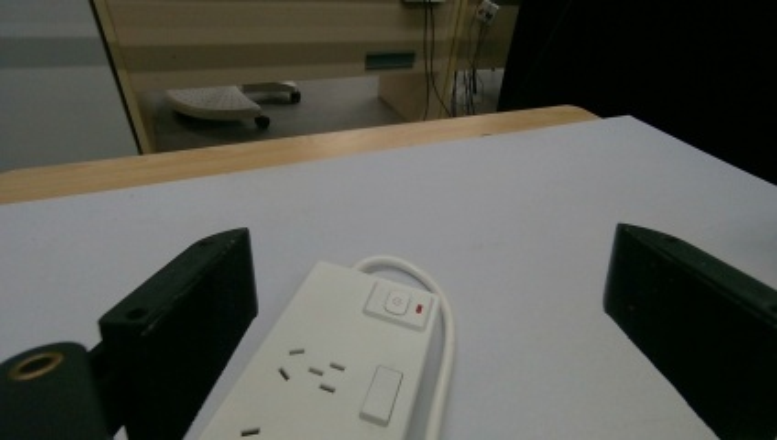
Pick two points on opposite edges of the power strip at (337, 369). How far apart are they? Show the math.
Real span ≈ 8.3 cm
Endpoints: (260, 349), (416, 390)
Span in the image = √((416 − 260)² + (390 − 349)²) = 161 px
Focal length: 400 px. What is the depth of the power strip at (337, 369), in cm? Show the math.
Distance from the camera = focal length × real span ÷ span in the image = 400 × 8.3 ÷ 161 = 20.6 cm
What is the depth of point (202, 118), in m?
1.683
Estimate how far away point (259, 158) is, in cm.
43.8
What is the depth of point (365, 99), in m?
2.206
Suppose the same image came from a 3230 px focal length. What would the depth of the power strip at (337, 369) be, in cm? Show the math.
Distance from the camera = focal length × real span ÷ span in the image = 3230 × 8.3 ÷ 161 = 166.5 cm
